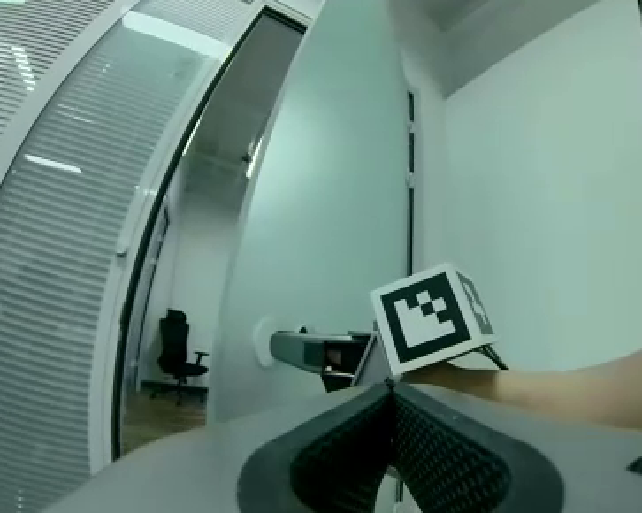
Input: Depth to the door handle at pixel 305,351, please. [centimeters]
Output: 22.5 cm.
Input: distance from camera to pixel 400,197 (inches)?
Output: 40.5 in.
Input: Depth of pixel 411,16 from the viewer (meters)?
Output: 1.494 m.
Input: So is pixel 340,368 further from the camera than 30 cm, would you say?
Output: Nope.
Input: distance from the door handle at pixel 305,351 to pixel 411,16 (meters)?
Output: 2.326 m.
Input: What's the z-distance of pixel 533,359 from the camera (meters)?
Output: 0.674 m.
